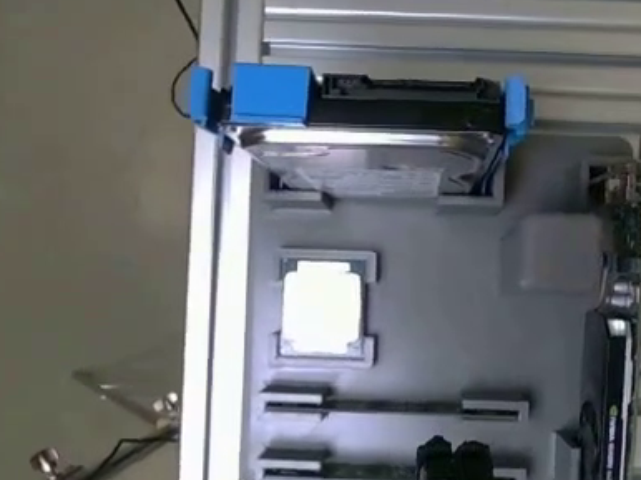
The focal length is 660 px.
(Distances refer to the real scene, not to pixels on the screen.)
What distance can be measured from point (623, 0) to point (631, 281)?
0.609 ft

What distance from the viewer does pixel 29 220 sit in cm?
135.3

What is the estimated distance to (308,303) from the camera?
0.358 meters

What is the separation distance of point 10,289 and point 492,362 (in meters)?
1.212

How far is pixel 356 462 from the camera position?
0.360 meters

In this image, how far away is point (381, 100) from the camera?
0.227 meters

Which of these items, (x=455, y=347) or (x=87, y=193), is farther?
(x=87, y=193)

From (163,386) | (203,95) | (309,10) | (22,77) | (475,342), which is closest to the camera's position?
(203,95)

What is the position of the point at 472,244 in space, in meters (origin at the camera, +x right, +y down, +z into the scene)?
(0.085, 0.003, 0.360)

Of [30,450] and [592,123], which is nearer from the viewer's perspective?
[592,123]

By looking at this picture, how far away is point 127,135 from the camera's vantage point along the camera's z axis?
133.6 centimetres

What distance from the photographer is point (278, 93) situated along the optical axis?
0.227 meters

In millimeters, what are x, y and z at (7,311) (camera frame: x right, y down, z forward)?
(-605, 142, 1343)

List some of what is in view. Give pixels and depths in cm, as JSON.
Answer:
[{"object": "grey holder", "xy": [429, 319], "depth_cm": 36.0}]

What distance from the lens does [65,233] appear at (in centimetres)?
133.8

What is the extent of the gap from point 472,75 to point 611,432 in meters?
0.213

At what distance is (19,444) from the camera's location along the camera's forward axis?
1.317 metres

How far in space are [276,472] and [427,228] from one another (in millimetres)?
157
